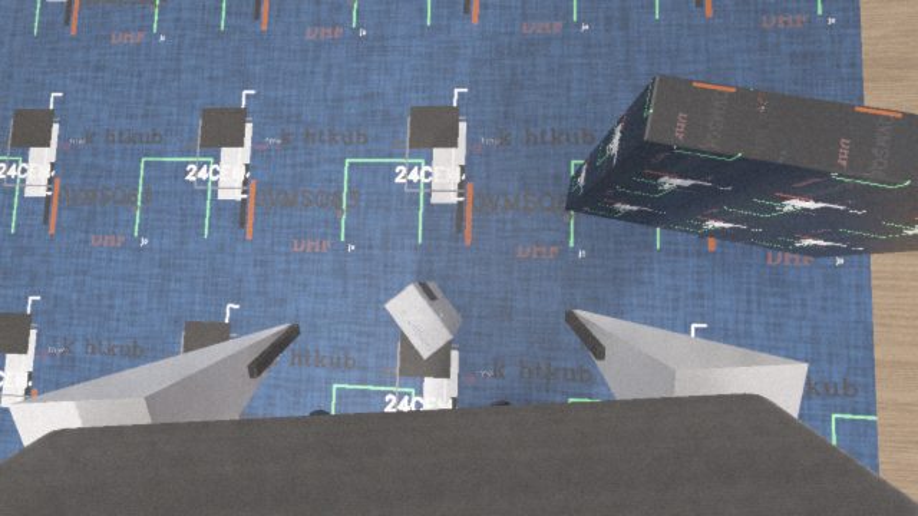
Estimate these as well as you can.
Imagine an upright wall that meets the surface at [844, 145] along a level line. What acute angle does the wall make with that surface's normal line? 0 deg
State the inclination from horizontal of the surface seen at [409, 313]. 0 deg
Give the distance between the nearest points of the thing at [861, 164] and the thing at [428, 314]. 11 cm
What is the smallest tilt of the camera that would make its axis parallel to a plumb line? 6 deg
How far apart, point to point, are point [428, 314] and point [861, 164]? 17 cm
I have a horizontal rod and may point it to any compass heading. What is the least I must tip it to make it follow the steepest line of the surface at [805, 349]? 0 deg
